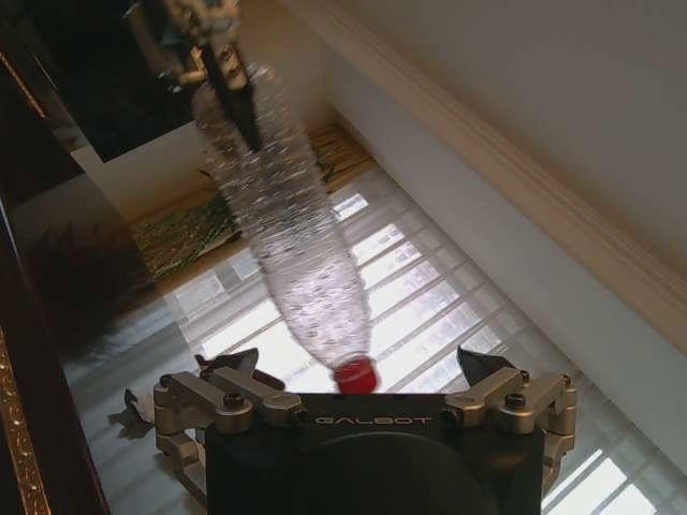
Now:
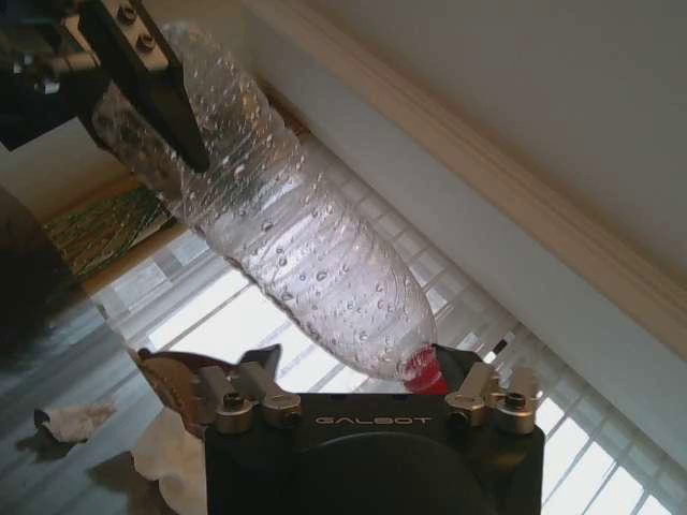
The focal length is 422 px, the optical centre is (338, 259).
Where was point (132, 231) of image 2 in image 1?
[200, 242]
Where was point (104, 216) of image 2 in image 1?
[176, 226]
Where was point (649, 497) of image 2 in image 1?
out of view
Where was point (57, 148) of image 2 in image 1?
[142, 162]
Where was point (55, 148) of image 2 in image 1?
[140, 162]
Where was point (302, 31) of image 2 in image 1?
[374, 64]
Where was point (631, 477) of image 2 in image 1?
out of view
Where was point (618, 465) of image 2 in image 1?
out of view
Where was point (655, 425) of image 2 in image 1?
out of view
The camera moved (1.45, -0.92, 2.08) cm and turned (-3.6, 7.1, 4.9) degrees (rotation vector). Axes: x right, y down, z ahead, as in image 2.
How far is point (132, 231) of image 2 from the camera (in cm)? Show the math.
In image 1: (200, 242)
Lens distortion: small
Corrected for the turn = (200, 242) rotated by (3.6, -7.1, -4.9) degrees = (137, 229)
Disparity in x = 137 - 132 = 5 px, too small to triangulate
Estimated depth ≈ 204.0 cm
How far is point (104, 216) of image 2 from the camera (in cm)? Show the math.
In image 1: (176, 226)
Lens distortion: small
Corrected for the turn = (176, 226) rotated by (3.6, -7.1, -4.9) degrees = (108, 214)
Disparity in x = 108 - 104 = 4 px, too small to triangulate
Estimated depth ≈ 200.8 cm
